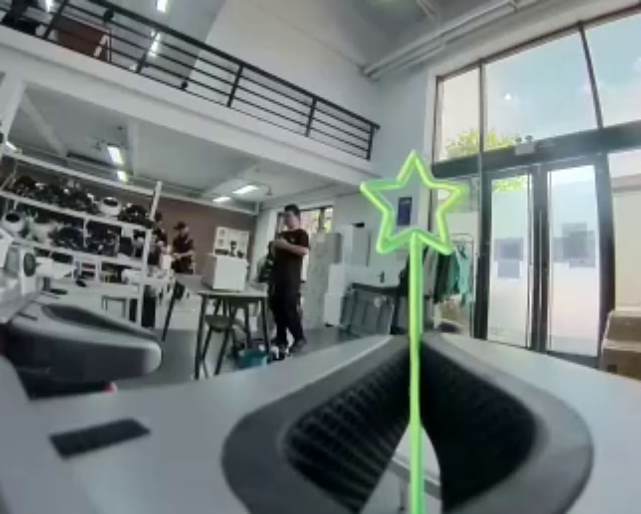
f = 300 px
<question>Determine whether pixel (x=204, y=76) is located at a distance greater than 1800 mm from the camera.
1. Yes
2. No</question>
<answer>1. Yes</answer>
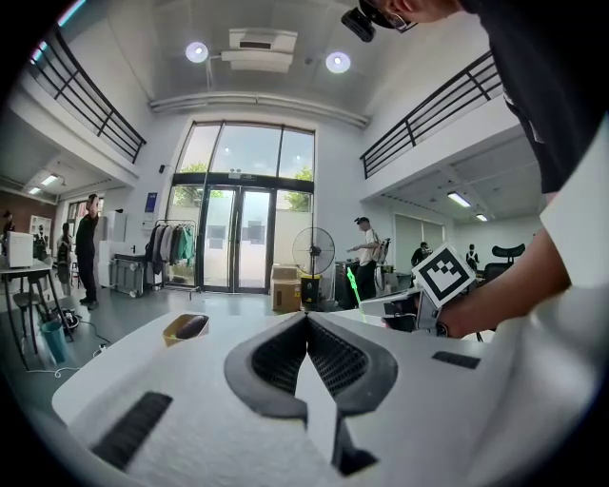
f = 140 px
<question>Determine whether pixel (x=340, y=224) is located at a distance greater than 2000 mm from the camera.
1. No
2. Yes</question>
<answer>2. Yes</answer>
